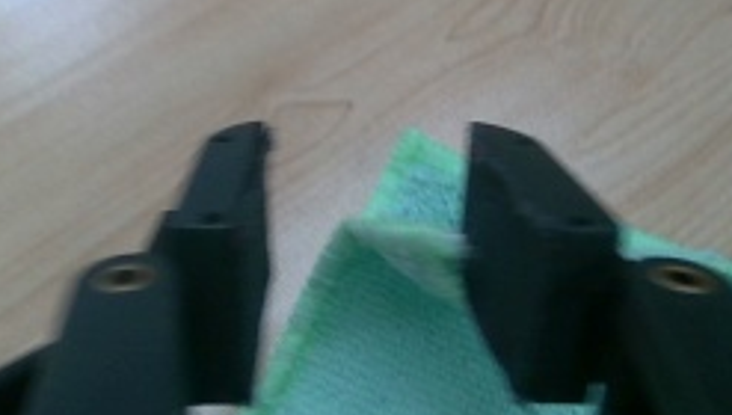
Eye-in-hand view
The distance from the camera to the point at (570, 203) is 85 mm.
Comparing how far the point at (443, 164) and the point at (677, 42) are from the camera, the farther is the point at (677, 42).
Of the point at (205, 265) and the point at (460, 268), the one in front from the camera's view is the point at (205, 265).
